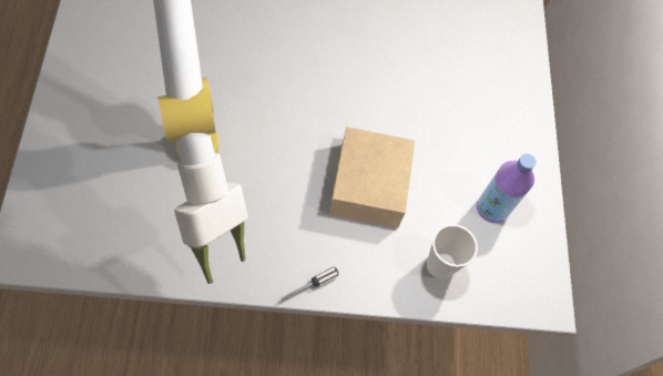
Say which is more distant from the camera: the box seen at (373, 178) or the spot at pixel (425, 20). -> That's the spot at pixel (425, 20).
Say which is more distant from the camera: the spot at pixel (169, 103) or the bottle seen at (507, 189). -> That's the bottle seen at (507, 189).
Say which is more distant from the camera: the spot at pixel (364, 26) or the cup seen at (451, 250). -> That's the spot at pixel (364, 26).
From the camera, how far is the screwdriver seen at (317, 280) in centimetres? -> Maybe 128 cm.
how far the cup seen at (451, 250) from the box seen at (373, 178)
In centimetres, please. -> Approximately 21 cm.
